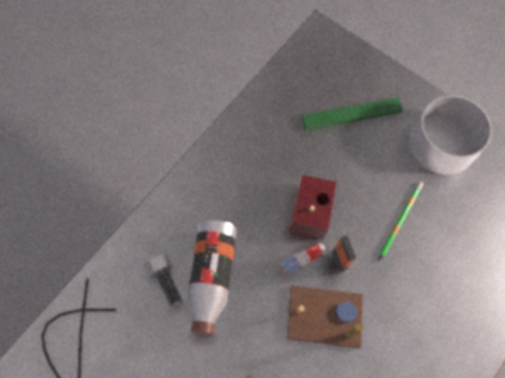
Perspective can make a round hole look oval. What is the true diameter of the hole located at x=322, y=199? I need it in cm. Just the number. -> 1.9
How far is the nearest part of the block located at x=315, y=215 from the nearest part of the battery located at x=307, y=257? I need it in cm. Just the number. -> 1.0
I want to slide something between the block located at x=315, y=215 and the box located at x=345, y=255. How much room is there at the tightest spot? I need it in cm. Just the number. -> 2.2
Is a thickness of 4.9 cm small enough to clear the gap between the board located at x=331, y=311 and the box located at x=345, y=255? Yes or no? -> No.
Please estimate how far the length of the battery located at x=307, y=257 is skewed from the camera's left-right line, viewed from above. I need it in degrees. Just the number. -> 31
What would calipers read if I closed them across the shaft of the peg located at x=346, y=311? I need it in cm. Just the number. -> 2.7
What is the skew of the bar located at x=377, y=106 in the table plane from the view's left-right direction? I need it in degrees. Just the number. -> 14
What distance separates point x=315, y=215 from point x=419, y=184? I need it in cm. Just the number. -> 17.1
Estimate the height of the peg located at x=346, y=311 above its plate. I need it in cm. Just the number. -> 0.7
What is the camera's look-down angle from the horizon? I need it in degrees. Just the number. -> 67
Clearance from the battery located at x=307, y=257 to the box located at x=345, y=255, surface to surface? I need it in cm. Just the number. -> 1.0
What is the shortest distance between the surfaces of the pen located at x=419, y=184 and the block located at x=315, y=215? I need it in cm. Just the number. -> 7.8
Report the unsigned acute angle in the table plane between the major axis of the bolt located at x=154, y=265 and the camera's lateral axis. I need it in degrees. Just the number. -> 62
